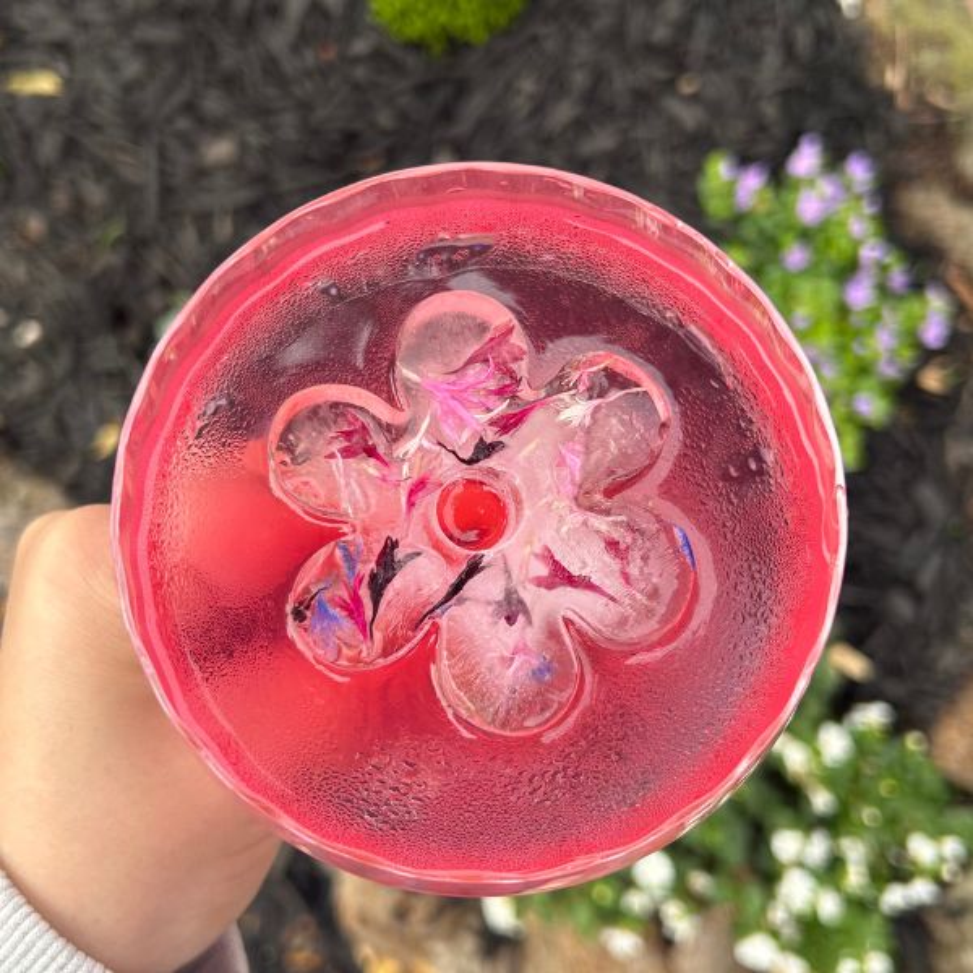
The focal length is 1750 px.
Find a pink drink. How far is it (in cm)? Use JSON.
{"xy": [479, 529], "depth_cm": 25.0}
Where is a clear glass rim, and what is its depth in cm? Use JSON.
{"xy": [638, 221], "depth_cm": 25.0}
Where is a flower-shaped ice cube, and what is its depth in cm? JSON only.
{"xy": [484, 514], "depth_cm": 25.0}
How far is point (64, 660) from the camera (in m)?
0.33
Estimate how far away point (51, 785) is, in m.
0.33
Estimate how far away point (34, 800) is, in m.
0.33
